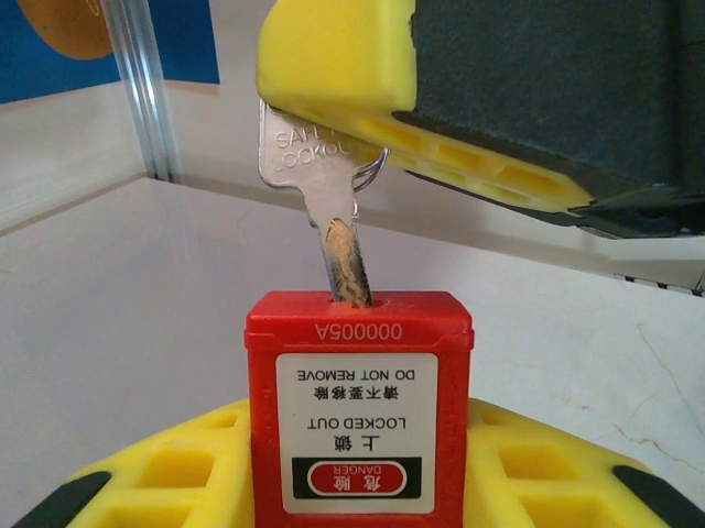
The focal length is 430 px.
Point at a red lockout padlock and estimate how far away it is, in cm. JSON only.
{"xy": [358, 389], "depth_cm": 7.2}
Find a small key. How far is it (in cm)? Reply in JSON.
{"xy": [316, 160], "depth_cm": 8.1}
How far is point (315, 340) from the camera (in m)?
0.072
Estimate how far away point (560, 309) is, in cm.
37.7
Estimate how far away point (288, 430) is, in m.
0.073
